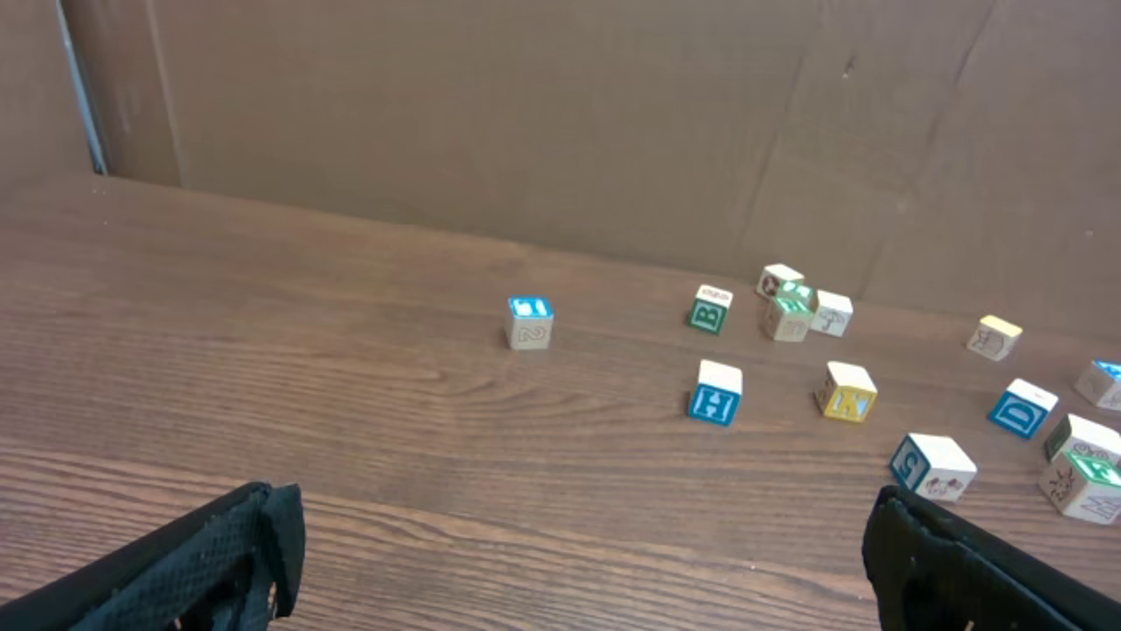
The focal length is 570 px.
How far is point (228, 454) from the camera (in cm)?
31.3
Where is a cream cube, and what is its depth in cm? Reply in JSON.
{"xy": [994, 339], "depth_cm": 54.0}
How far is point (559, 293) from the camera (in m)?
0.54
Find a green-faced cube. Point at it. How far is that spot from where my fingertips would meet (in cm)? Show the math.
Where the fingertips would meet: pixel (556, 518), depth ≈ 9.5 cm
Green-faced cube: pixel (1079, 482), depth ≈ 35.8 cm
Forward = object depth - fingertip depth = 35.8 - 9.5 = 26.3 cm
Right of the fingertips ≈ 33.0 cm
Down from the fingertips ≈ 7.2 cm
Distance = sqrt(forward^2 + right^2 + down^2) = sqrt(26.3^2 + 33.0^2 + 7.2^2) = 42.8 cm
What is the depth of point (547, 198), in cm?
62.2
